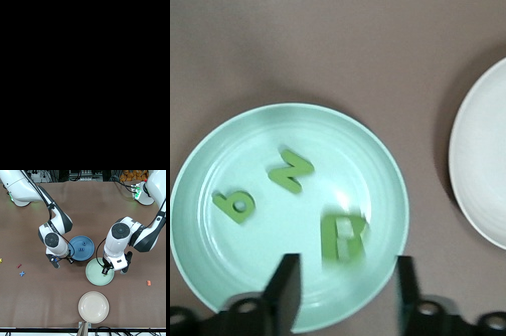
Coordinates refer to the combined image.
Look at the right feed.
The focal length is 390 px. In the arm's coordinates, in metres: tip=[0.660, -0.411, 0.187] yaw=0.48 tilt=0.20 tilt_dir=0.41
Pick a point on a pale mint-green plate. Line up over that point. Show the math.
Pale mint-green plate: pixel (198, 197)
Going straight down, the gripper lands at: (319, 192)
Offset right in the image ≈ -0.098 m
Offset up in the image ≈ 0.004 m
Image right, in the arm's axes = (cos(yaw), sin(yaw)) = (cos(0.48), sin(0.48)) = (0.887, 0.462)
Image up, in the arm's axes = (-sin(yaw), cos(yaw)) = (-0.462, 0.887)
Move = offset right × image right + offset up × image up = -0.098 × (0.887, 0.462) + 0.004 × (-0.462, 0.887) = (-0.089, -0.042) m
Target = tip + move = (0.660, -0.411) + (-0.089, -0.042) = (0.571, -0.453) m
Length of the move = √((-0.089)² + (-0.042)²) = 0.098 m
Lined up already (within 0.02 m)? 0.098 ≥ 0.02, so no
